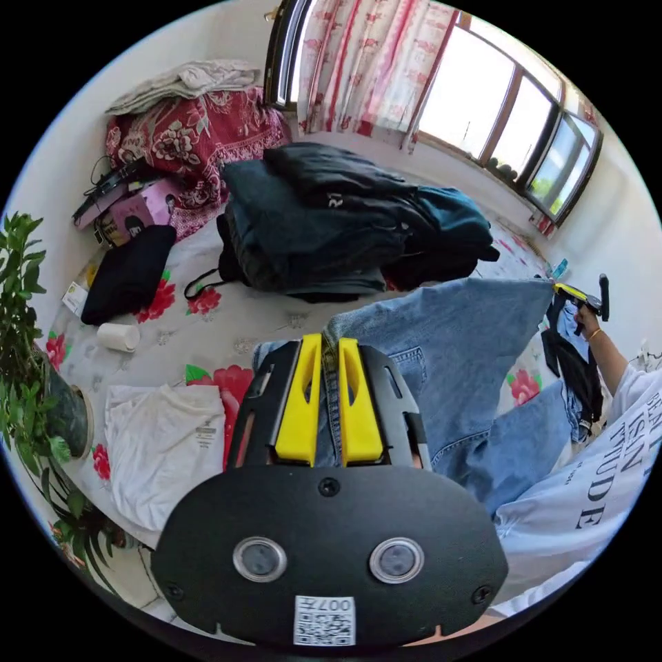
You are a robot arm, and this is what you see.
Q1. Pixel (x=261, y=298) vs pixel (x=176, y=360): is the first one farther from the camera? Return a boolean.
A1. True

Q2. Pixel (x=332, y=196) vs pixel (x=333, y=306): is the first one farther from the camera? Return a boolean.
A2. False

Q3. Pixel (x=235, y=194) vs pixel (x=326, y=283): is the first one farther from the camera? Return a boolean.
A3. False

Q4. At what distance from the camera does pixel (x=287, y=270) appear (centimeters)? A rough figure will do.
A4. 24

